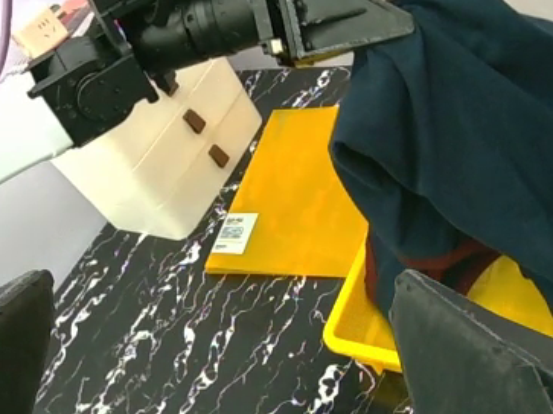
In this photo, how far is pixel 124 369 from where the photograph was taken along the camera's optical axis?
789 mm

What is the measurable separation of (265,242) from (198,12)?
1.405 feet

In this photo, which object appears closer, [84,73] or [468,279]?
[84,73]

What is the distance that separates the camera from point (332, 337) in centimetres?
60.8

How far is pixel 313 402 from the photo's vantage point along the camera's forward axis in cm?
63.9

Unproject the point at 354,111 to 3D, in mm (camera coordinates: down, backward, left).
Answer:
(-65, -415, -52)

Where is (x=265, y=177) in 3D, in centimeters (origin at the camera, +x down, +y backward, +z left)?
(-4.4, -89.9, 1.7)

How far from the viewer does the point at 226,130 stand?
94.2 centimetres

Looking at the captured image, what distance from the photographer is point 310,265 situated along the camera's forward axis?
76.2 centimetres

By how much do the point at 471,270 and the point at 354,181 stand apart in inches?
6.27

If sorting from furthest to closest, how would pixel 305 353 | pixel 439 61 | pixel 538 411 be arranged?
pixel 305 353, pixel 439 61, pixel 538 411

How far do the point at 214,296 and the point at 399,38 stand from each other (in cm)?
48.2

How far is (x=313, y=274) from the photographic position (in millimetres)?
752

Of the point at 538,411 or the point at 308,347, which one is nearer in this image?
the point at 538,411

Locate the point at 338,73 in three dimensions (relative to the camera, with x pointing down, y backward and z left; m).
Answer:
(-0.223, -1.012, -0.103)

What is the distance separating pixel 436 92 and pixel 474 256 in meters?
0.16

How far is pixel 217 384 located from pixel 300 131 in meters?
0.42

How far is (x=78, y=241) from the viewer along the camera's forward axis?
39.49 inches

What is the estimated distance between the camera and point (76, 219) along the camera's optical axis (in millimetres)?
997

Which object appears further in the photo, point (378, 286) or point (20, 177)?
point (20, 177)

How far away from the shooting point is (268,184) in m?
0.89

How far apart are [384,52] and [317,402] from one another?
383mm

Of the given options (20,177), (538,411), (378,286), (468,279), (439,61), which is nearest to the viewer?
(538,411)
